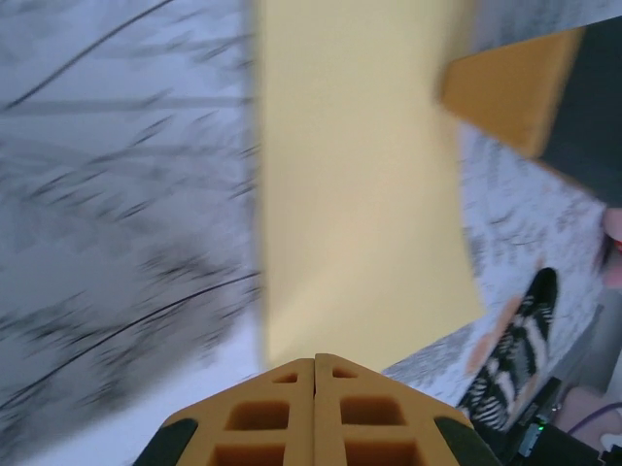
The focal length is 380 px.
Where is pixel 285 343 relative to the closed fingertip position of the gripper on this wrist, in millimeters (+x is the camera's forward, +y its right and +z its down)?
(26, -9, -1)

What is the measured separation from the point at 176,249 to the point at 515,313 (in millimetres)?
271

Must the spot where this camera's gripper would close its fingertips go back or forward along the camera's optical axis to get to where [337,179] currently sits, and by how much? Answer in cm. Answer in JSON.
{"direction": "forward", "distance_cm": 2.1}

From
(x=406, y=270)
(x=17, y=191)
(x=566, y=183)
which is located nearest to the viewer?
(x=17, y=191)

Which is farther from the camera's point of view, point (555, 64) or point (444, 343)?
point (444, 343)

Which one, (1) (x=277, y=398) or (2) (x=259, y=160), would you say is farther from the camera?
(2) (x=259, y=160)

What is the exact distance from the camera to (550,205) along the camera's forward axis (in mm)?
266

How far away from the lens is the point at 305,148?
10.3 cm

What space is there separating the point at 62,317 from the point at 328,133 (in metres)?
0.077

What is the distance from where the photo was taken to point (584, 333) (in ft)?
1.794

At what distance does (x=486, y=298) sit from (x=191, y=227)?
0.200 m

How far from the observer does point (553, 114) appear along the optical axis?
11.1cm

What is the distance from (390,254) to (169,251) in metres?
0.087

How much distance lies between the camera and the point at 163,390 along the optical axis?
9.4cm

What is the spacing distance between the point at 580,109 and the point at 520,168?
10.8 centimetres

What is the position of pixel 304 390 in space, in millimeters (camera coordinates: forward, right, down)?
(73, 0, 30)

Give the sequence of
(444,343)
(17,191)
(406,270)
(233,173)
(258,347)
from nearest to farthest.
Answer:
(17,191)
(233,173)
(258,347)
(406,270)
(444,343)

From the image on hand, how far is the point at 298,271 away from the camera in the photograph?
11.4cm

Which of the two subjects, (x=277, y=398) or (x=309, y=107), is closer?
(x=277, y=398)

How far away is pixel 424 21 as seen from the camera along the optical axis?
4.79 inches

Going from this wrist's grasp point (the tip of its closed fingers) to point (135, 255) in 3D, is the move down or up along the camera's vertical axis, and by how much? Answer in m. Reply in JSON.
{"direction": "up", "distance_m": 0.030}

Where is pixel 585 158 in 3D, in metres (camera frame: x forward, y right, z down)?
(0.112, 0.082, -0.022)

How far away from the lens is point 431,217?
6.26 inches

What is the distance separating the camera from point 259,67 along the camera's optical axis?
0.286ft

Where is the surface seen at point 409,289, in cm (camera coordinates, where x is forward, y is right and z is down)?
(16.3, 4.4, 2.4)

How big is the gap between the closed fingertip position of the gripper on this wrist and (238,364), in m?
0.026

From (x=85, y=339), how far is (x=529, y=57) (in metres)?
0.136
